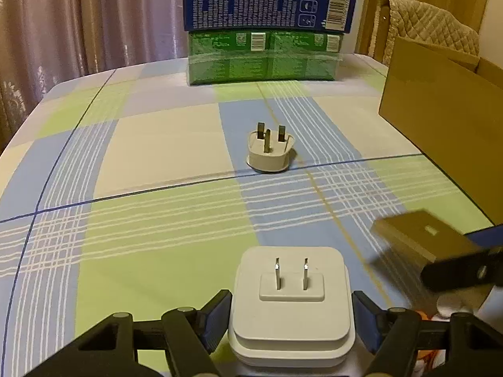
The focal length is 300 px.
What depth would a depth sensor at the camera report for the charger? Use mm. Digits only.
131
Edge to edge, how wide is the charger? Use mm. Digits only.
55
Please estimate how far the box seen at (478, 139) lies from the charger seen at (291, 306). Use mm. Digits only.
271
